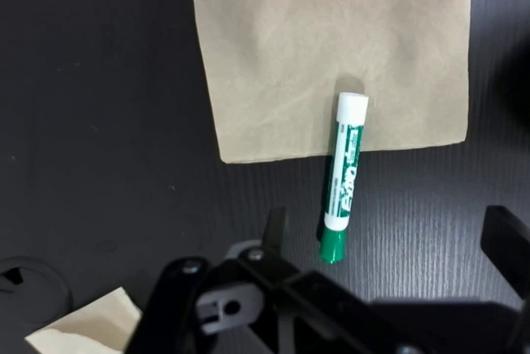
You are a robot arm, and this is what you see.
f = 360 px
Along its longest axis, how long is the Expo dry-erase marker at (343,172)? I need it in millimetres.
118 millimetres
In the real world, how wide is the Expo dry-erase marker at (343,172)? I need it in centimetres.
1.7 centimetres
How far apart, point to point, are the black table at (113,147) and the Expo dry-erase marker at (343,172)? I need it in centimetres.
16.0 centimetres
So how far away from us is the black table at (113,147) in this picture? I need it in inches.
9.8 inches
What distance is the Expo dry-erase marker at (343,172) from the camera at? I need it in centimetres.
22.8 centimetres
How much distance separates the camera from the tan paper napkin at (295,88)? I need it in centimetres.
22.8 centimetres
